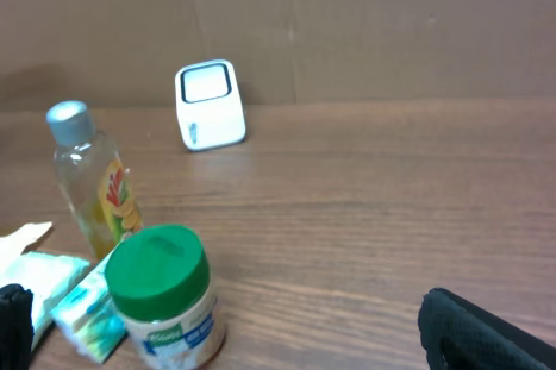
Q1. When the gripper slides sideways to push the jar, which side of the gripper trails, right or left, from the camera's view?
A1. right

Q2. In a 1x2 grid whose cells are indexed by decreasing x, which cell contains the jar, column 0 or column 1?
A2. column 1

Q3. Splitting the image down the middle, would the right piece hold more or less of the green lid than the left piece?
A3. less

Q4. If someone crossed the bottle near (x=92, y=176) over to the gripper's opposite side, would it move right or left as seen by the camera?
A4. right

Q5. To move the green lid off the picture by the shortest route, should it be slid right or left?
A5. left

Q6. Should someone who says the bottle near (x=92, y=176) appears right of the gripper in the wrist camera view be corrected?
A6. yes

